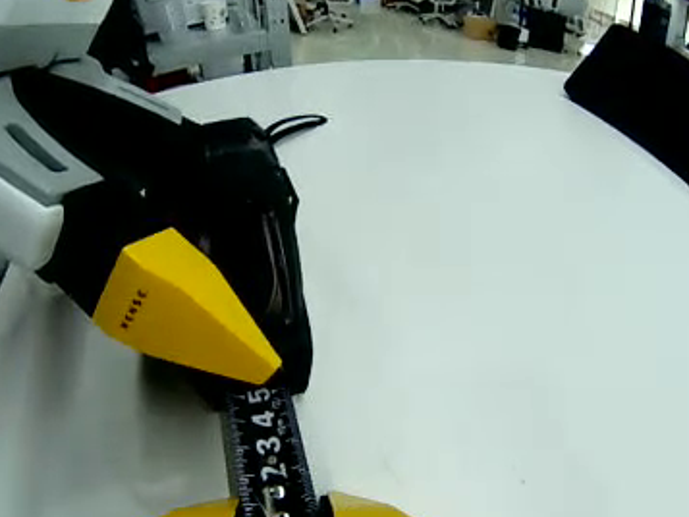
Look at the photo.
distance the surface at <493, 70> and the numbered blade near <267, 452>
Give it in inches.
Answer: 21.6 inches
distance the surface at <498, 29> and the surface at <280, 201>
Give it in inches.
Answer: 183.3 inches
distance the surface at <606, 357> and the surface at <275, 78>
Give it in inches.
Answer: 16.4 inches
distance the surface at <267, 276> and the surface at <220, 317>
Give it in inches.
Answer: 0.9 inches
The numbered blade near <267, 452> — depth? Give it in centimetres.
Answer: 11.1 centimetres
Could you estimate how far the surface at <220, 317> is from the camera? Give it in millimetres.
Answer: 100 millimetres
